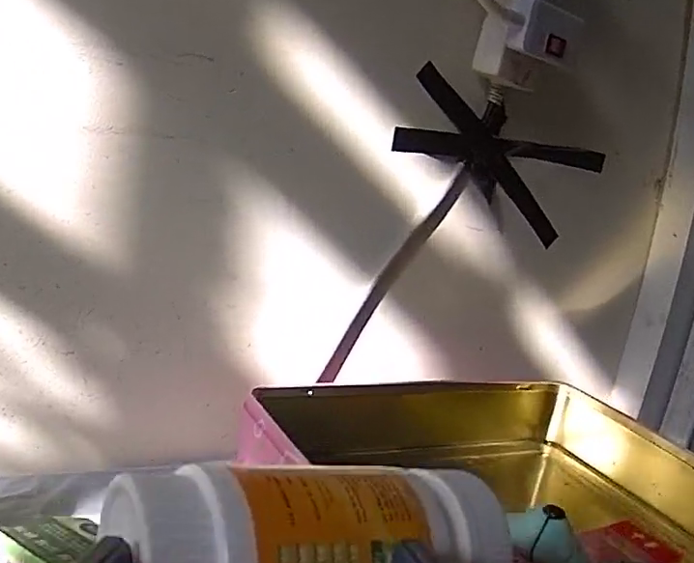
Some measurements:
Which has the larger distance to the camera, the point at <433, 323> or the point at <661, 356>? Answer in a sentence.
Of the point at <433, 323> and the point at <661, 356>, the one with the larger depth is the point at <661, 356>.
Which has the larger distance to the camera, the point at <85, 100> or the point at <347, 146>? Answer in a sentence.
Of the point at <85, 100> and the point at <347, 146>, the one with the larger depth is the point at <347, 146>.
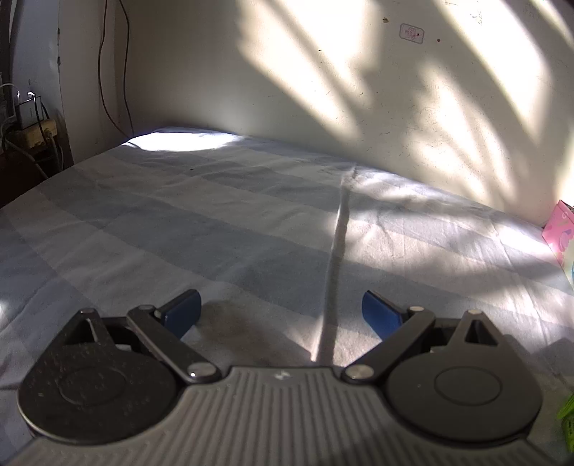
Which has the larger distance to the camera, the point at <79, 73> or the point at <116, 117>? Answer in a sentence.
Of the point at <79, 73> and the point at <116, 117>, the one with the larger depth is the point at <116, 117>.
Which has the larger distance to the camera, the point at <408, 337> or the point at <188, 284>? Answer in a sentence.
Of the point at <408, 337> and the point at <188, 284>, the one with the larger depth is the point at <188, 284>.
